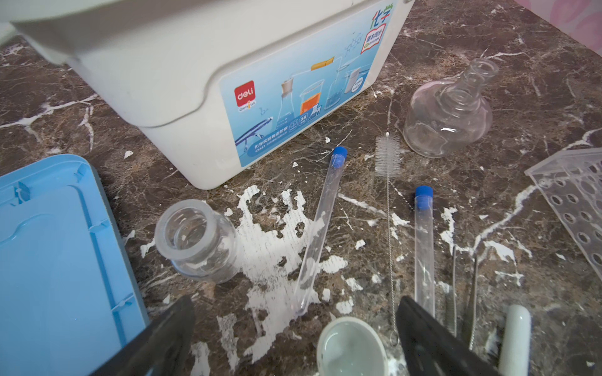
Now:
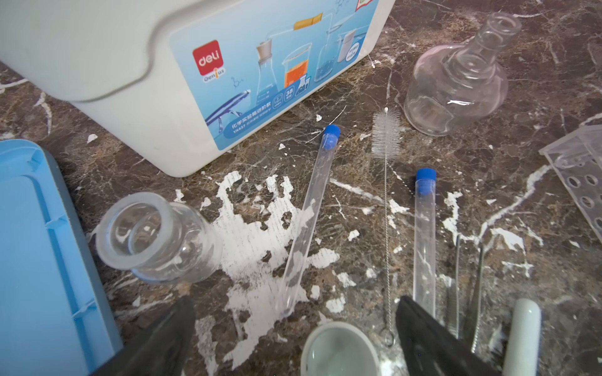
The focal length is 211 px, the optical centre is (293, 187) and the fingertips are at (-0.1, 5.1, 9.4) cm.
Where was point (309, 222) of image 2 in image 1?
[320, 231]
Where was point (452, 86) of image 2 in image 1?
[444, 116]
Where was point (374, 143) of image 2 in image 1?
[377, 163]
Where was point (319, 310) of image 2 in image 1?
[330, 311]
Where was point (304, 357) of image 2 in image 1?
[319, 349]
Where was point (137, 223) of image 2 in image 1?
[186, 224]
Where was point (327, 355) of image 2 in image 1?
[338, 351]
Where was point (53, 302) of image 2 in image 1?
[94, 296]
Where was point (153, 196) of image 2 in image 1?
[200, 202]
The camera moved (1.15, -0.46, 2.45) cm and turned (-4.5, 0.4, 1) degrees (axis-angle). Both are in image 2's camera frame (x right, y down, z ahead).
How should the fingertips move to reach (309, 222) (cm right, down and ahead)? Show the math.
Same point in image 1: (320, 231)
Lens distortion: small
With the camera's turn undone = (320, 231) rotated by (4.5, -0.4, -1) degrees = (319, 213)
Disparity in x = 319 − 309 = 10 px
Pixels from centre = 319 − 293 = 26 px
Depth = (focal length × move right − pixels from centre × move ahead) / disparity = (211 × 1.15 − 26 × 2.45) / 10 = (242.65 − 63.7) / 10 = 178.95 / 10 = 17.9 cm
Right of the camera ≈ 1.3 cm
Down from the camera ≈ 2.8 cm
Offset = (right, down, depth) − fingertips = (1.3, 2.8, 17.9) − (-0.1, 5.1, 9.4) = (1.4, -2.3, 8.5) cm
Between the fingers? no
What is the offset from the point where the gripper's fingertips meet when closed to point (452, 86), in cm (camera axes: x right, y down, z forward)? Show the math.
Same point in image 1: (444, 116)
Lens distortion: small
With the camera's turn undone = (444, 116) rotated by (4.5, -0.4, -1) degrees = (445, 95)
Disparity in y = 95 − 86 = 9 px, too small to triangulate
Estimated depth ≈ 17.7 cm
Right of the camera ≈ 13.4 cm
Down from the camera ≈ -8.0 cm
Offset = (right, down, depth) − fingertips = (13.4, -8.0, 17.7) − (-0.1, 5.1, 9.4) = (13.5, -13.1, 8.3) cm
Between the fingers? no
